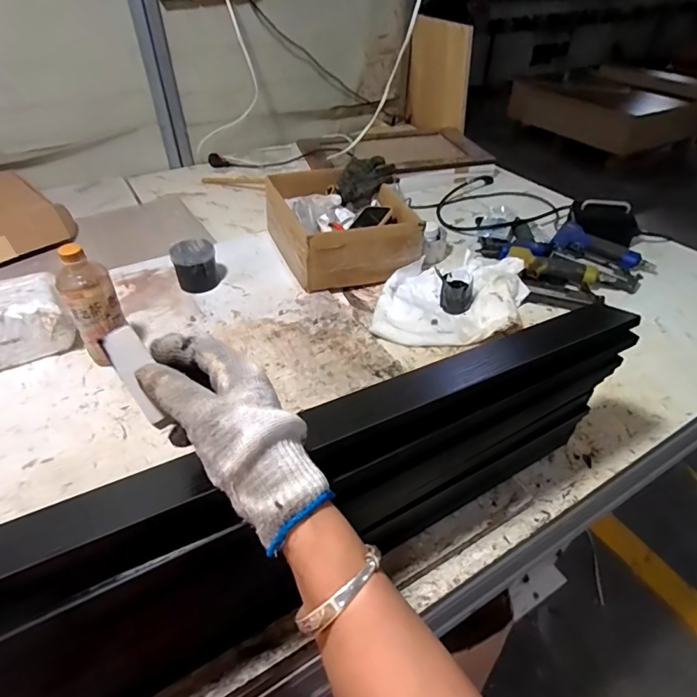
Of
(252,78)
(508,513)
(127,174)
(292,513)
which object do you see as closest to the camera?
(292,513)

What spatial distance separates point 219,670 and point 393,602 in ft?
0.921

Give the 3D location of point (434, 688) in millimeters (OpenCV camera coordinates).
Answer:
(43, 169, 232)

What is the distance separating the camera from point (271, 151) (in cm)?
154.5

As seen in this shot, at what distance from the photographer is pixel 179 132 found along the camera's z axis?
134.6 centimetres

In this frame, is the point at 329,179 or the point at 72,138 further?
the point at 72,138

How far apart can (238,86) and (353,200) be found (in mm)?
529

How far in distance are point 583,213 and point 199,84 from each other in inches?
41.94

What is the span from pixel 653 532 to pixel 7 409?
71.74 inches

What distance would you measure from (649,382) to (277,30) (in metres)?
1.341

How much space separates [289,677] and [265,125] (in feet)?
4.862

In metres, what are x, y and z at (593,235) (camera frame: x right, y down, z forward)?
(0.539, -0.249, 1.024)

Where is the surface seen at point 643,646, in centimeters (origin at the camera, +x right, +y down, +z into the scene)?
(74.9, 75.5, 117.9)

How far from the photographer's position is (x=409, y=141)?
4.823ft

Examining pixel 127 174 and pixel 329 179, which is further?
pixel 127 174

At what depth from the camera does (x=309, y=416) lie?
399 millimetres

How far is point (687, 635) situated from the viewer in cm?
118.0

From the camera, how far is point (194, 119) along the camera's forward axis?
1326 millimetres

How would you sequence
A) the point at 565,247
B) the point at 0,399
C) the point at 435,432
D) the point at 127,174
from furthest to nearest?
the point at 127,174, the point at 565,247, the point at 0,399, the point at 435,432

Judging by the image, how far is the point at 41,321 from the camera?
0.723 metres

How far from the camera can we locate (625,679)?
1148mm

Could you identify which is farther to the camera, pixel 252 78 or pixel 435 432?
pixel 252 78

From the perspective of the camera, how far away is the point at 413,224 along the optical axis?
896 millimetres
